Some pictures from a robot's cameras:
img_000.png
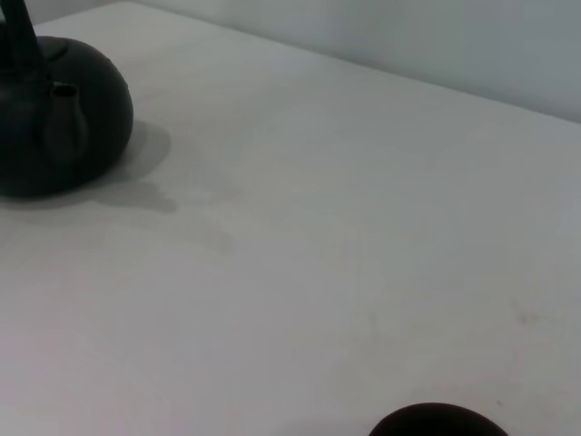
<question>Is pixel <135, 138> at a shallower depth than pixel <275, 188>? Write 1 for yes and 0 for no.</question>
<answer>0</answer>
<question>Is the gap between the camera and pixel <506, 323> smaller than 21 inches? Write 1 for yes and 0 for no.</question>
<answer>1</answer>
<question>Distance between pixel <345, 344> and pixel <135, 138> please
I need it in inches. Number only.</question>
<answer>10.9</answer>
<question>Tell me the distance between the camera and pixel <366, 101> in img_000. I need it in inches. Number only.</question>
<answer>17.9</answer>
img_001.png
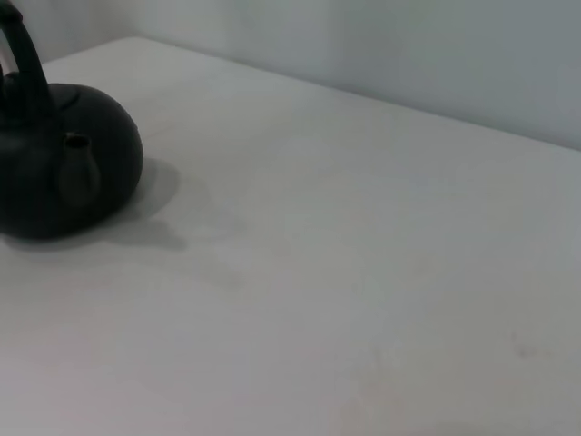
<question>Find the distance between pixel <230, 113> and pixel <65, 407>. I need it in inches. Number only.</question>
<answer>13.3</answer>
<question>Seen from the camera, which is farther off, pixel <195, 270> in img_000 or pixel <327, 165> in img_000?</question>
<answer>pixel <327, 165> in img_000</answer>
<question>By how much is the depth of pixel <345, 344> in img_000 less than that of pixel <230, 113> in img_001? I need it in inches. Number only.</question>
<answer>11.4</answer>
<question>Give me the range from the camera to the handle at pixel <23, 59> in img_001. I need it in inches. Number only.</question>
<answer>13.3</answer>
